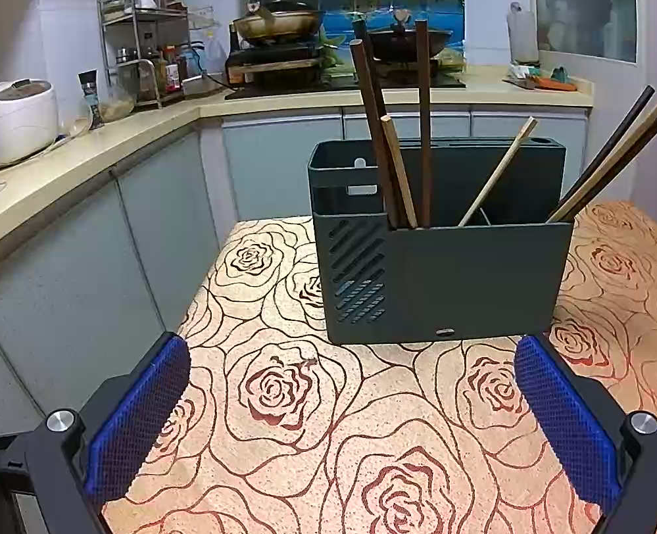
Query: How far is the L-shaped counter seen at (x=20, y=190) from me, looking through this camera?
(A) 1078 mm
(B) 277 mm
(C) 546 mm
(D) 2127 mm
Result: C
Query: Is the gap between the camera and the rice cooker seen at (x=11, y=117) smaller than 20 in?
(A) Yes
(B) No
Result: B
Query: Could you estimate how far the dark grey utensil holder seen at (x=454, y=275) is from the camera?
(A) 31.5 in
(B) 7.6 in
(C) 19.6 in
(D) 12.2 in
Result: D
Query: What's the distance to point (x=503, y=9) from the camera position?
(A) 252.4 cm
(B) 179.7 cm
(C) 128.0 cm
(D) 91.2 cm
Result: C
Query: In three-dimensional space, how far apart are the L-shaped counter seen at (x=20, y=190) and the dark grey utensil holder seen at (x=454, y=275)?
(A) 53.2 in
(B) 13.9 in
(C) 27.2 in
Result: C
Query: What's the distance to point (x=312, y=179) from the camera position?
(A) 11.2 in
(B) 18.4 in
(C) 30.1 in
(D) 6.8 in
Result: A
